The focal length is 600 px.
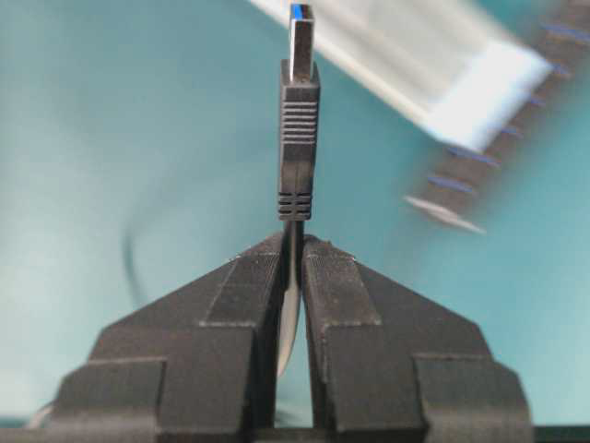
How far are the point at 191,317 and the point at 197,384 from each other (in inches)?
0.75

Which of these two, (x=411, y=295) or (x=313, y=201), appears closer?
(x=411, y=295)

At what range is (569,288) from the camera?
0.44 meters

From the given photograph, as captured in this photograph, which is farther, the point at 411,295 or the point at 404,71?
the point at 404,71

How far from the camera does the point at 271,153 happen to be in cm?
35.9

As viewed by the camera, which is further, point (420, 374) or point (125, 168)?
point (125, 168)

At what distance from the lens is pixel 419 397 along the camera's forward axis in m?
0.08

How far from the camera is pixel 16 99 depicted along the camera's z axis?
321 mm

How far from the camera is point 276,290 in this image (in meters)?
0.13

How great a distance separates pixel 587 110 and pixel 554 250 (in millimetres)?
102

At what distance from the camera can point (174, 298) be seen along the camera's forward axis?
10.7 centimetres

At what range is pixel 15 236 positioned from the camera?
1.172ft

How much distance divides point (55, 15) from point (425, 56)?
19.8 cm

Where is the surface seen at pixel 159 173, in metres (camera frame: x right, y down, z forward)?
(-0.078, -0.034, 0.353)

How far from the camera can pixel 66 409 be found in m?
0.08

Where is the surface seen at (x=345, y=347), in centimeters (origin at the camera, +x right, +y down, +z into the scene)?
(0.8, 1.8, 9.1)

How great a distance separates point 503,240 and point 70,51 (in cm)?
29.8
